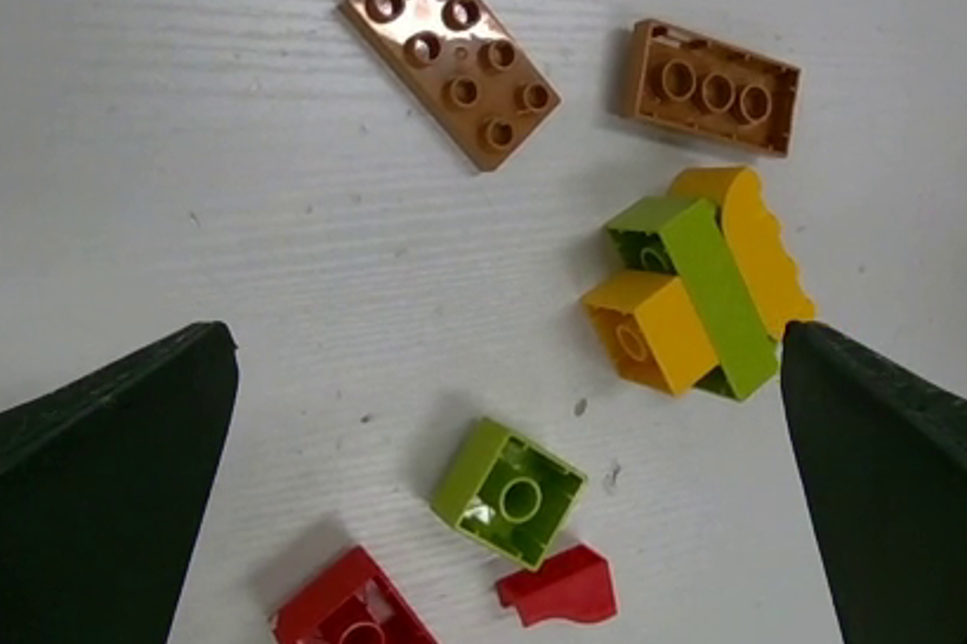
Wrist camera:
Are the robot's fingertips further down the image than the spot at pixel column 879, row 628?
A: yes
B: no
B
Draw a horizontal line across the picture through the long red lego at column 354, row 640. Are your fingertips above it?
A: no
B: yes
B
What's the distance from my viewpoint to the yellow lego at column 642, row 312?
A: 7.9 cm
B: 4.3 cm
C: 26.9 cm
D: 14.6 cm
C
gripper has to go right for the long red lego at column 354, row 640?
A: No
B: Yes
A
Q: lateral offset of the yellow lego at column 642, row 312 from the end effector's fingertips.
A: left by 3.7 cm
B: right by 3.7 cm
B
